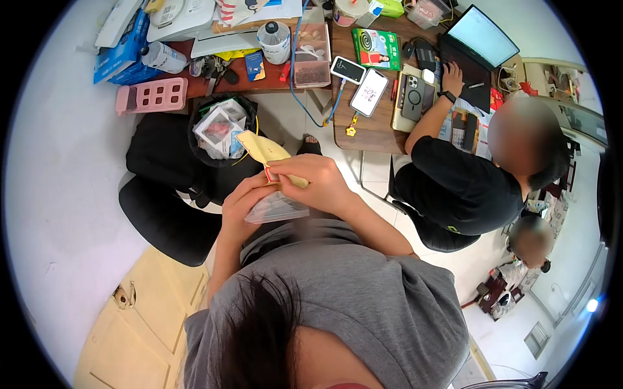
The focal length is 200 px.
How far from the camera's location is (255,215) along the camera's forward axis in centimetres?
28.2

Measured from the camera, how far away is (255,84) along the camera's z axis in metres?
0.560

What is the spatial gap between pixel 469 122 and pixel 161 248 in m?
1.336

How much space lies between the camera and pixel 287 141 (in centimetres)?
128.2

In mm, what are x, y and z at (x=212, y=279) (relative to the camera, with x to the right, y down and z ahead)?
(-192, 160, 346)

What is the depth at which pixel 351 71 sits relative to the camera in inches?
19.70

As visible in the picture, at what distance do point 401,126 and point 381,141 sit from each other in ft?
0.314

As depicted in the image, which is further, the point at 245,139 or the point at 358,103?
the point at 358,103

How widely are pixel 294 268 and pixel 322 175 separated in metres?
0.121

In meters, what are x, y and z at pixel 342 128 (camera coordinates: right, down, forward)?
(0.107, -0.226, 0.591)

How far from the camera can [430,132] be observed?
0.552 m

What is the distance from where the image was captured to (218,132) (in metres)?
0.580

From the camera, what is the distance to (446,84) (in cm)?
49.2

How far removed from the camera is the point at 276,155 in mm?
354

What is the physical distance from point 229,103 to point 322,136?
1.049m

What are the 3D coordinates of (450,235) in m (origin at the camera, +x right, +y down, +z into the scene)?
(0.710, 0.177, 0.795)

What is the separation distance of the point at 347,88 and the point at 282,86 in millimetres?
214

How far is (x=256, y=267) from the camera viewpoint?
253mm

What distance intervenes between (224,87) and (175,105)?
0.204m

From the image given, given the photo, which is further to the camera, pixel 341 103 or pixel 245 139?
pixel 341 103

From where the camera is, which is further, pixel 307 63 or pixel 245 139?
pixel 307 63
